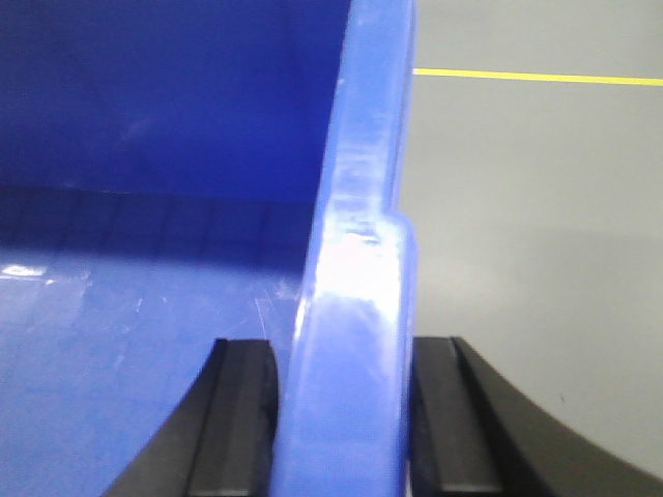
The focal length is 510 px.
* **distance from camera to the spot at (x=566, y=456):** 69 mm
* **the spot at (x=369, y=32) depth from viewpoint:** 135 mm
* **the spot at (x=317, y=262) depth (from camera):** 105 mm
